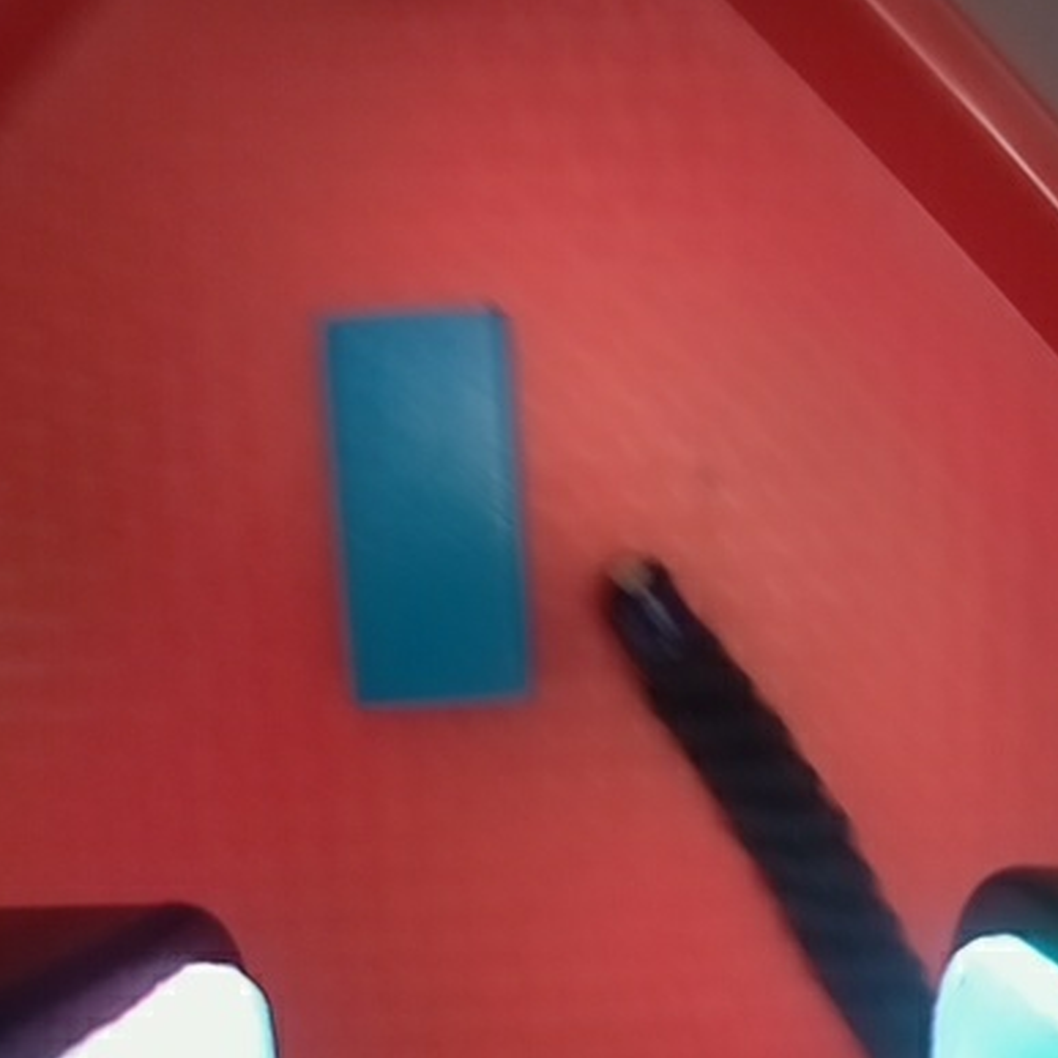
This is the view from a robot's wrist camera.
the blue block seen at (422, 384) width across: 35 mm
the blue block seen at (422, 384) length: 74 mm
